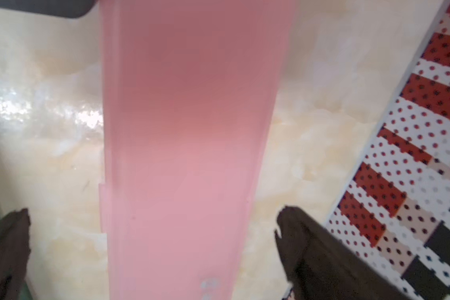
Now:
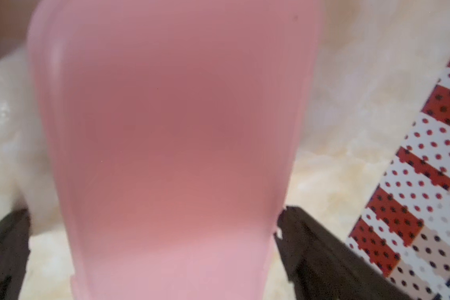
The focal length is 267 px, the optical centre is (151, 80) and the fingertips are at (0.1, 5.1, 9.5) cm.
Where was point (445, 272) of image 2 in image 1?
[423, 235]
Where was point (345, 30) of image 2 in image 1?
[342, 4]
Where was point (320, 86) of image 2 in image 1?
[321, 48]
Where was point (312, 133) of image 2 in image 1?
[313, 87]
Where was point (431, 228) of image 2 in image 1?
[412, 199]
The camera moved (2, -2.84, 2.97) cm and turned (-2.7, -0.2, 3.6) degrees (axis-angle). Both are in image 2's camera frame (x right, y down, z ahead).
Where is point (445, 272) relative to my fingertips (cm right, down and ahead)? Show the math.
In image 1: (423, 235)
Lens distortion: small
With the camera's turn undone = (423, 235) rotated by (2.7, 0.2, -3.6) degrees = (427, 202)
Shift in y = 202 − 272 = -70 px
Pixels from centre = 202 − 80 = 122 px
Depth = (focal length × move down − pixels from centre × move ahead) / shift = (267 × (-2.84) − 122 × 2.97) / (-70) = (-758.28 − 362.34) / (-70) = -1120.62 / (-70) = 16.0 cm
Right of the camera ≈ 17.7 cm
Down from the camera ≈ 10.8 cm
Offset = (right, down, depth) − fingertips = (17.7, 10.8, 16.0) − (0.1, 5.1, 9.5) = (17.6, 5.7, 6.5) cm
Between the fingers? no
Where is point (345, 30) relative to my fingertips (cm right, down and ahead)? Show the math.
In image 1: (342, 4)
Lens distortion: small
With the camera's turn undone = (342, 4) rotated by (2.7, 0.2, -3.6) degrees = (341, -22)
Shift in y = -22 − 30 = -52 px
Pixels from centre = -22 − 80 = -102 px
Depth = (focal length × move down − pixels from centre × move ahead) / shift = (267 × (-2.84) − (-102) × 2.97) / (-52) = (-758.28 − (-302.94)) / (-52) = -455.34 / (-52) = 8.8 cm
Right of the camera = (x − centre x) × depth / focal length = (345 − 151) × 8.8 / 267 = 6.4 cm
Down from the camera = (y − centre y) × depth / focal length = (30 − 80) × 8.8 / 267 = -1.6 cm
Offset = (right, down, depth) − fingertips = (6.4, -1.6, 8.8) − (0.1, 5.1, 9.5) = (6.3, -6.7, -0.7) cm
Between the fingers? no
